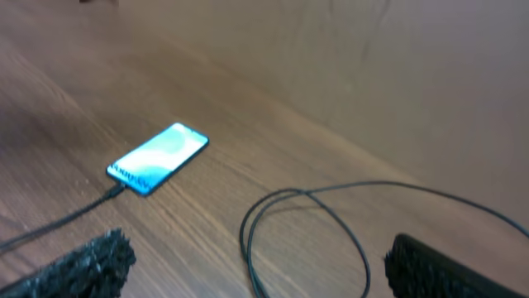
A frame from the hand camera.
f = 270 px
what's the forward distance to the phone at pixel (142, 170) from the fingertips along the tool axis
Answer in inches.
Roughly 10.5 in

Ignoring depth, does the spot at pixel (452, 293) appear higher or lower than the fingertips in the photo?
Lower

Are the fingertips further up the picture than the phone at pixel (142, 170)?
No

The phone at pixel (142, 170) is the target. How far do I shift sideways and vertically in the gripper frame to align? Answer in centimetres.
Left 17.5 cm / down 11.9 cm

